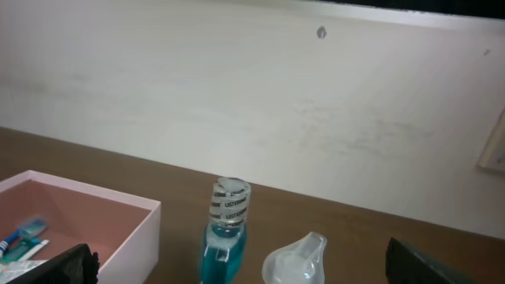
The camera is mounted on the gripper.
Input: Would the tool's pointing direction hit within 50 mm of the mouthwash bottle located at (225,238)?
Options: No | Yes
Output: No
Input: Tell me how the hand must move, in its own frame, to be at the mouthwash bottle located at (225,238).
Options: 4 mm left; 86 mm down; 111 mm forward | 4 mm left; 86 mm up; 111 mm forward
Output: 4 mm left; 86 mm down; 111 mm forward
